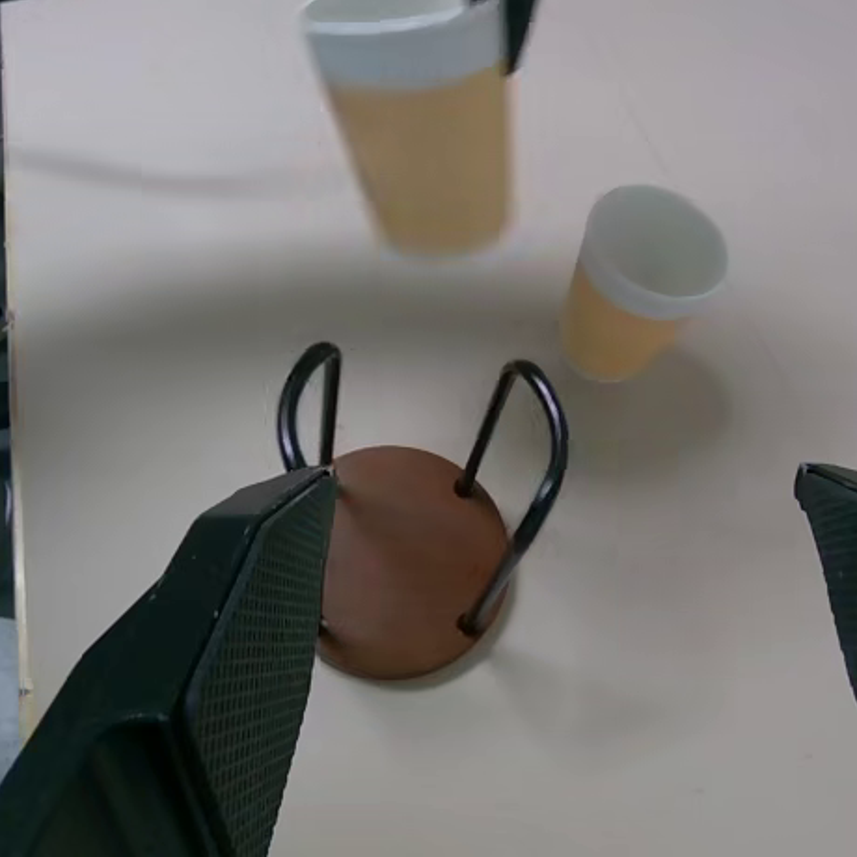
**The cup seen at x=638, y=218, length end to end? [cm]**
9.6

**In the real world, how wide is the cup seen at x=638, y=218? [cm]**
5.8

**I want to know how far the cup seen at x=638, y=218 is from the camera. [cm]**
36.1

